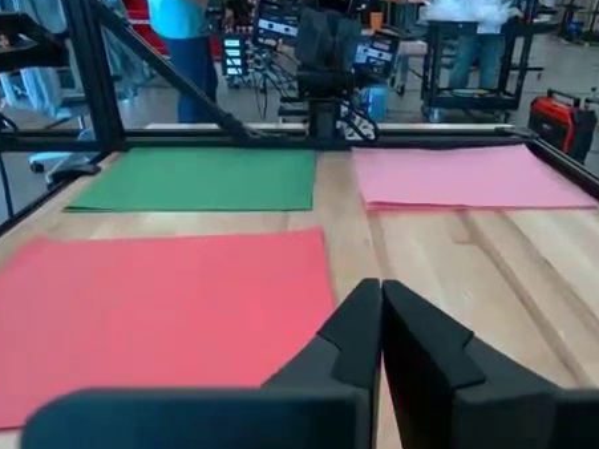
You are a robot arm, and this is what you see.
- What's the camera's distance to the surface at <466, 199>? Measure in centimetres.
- 55.4 centimetres
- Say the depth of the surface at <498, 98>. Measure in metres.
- 3.271 metres
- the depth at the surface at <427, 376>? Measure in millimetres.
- 67 millimetres
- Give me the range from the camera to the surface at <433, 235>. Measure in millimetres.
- 475 millimetres
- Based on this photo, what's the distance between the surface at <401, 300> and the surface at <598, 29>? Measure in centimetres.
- 547.1 centimetres
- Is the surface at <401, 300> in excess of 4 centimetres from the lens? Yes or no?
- yes
